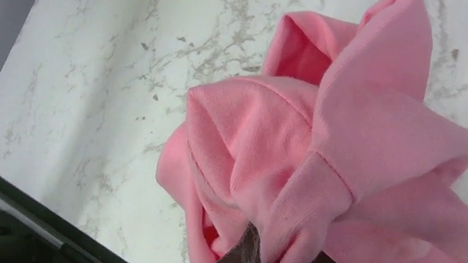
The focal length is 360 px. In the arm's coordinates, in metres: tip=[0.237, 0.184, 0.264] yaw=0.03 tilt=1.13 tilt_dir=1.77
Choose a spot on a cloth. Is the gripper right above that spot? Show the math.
Cloth: pixel (321, 149)
Spot straight below the gripper: (359, 244)
Gap right in the image ≈ 0.027 m, ignoring height (the point only appears left of the landing spot because of the viewpoint)
Gap up in the image ≈ 0.020 m
Image right, in the arm's axes = (cos(yaw), sin(yaw)) = (cos(0.03), sin(0.03)) = (1.000, 0.030)
Image up, in the arm's axes = (-sin(yaw), cos(yaw)) = (-0.030, 1.000)
Move = gap right × image right + gap up × image up = 0.027 × (1.000, 0.030) + 0.020 × (-0.030, 1.000) = (0.026, 0.021) m
Target = tip + move = (0.237, 0.184) + (0.026, 0.021) = (0.263, 0.205) m
Length of the move = √(0.026² + 0.021²) = 0.033 m
Lined up (within 0.02 m)? 0.033 ≥ 0.02, so no
